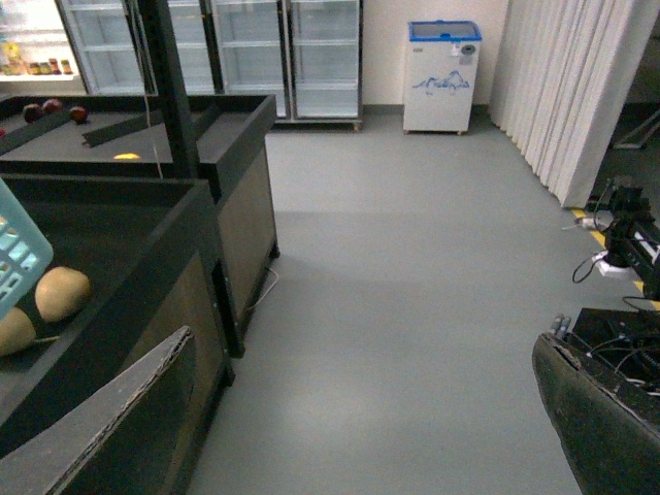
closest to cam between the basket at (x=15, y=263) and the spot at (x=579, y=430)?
It looks like the spot at (x=579, y=430) is nearer.
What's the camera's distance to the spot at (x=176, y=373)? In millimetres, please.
87 millimetres or so.
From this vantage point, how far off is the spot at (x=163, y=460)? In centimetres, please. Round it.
Roughly 8 centimetres.
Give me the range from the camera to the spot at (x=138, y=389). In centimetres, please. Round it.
8 centimetres from the camera.
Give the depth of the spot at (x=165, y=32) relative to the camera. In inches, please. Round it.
Roughly 35 inches from the viewpoint.
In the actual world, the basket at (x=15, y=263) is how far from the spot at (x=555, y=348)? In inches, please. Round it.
24 inches or so.
